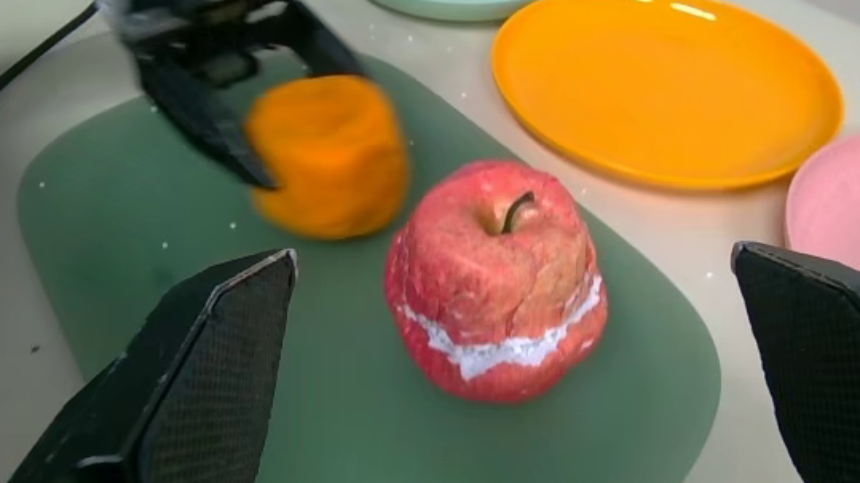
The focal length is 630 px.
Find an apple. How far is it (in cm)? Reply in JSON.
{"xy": [495, 294], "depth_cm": 18.7}
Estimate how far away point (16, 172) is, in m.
0.304
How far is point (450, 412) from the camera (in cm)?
22.7
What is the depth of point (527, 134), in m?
0.346
